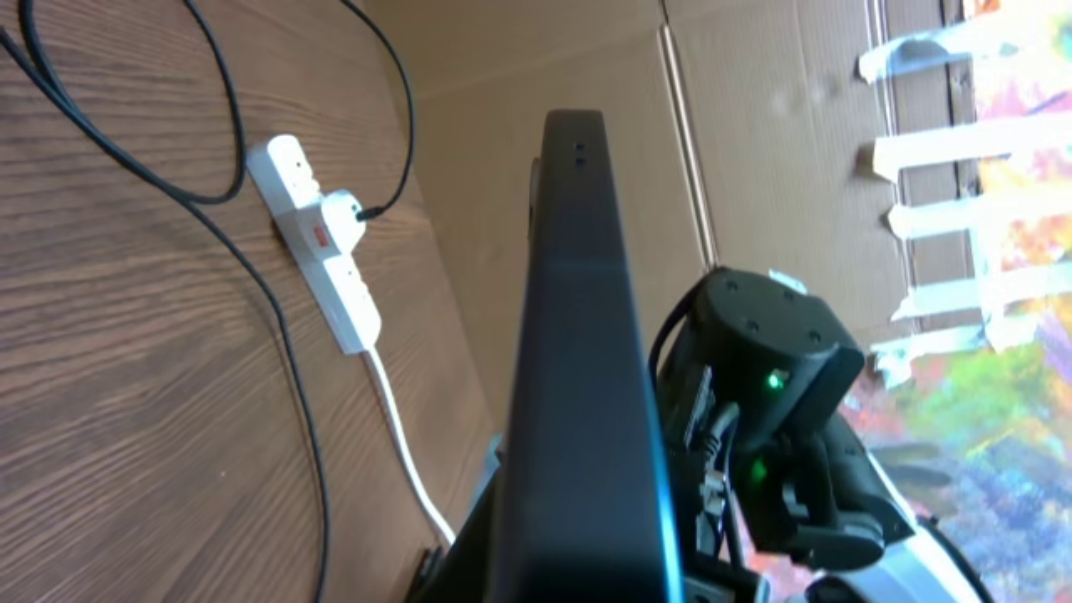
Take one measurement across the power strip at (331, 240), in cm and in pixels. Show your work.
Physical size ~ 20.1 cm
Endpoints: (277, 136), (379, 332)
Apparent size = sqrt((379 - 277)**2 + (332 - 136)**2) = 221 px
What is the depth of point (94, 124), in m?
0.308
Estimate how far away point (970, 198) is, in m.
0.846
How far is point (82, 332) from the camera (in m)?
0.271
